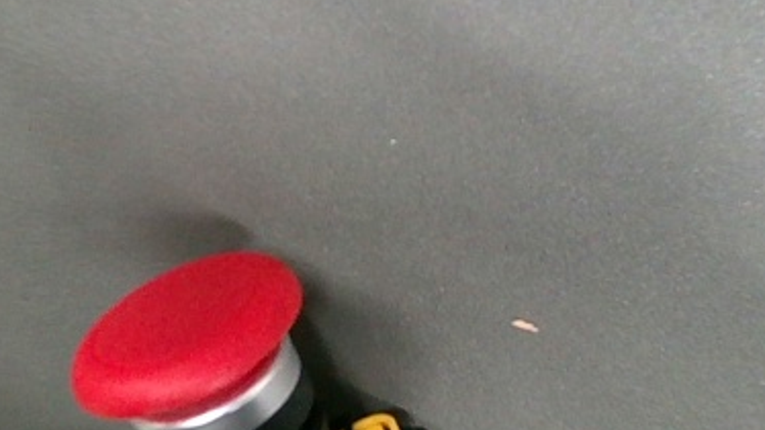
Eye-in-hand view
What's the overall length of the red button at (x=185, y=340)? -> 0.038 meters
What is the distance between the camera and the red button at (x=185, y=340)? -> 0.118 meters
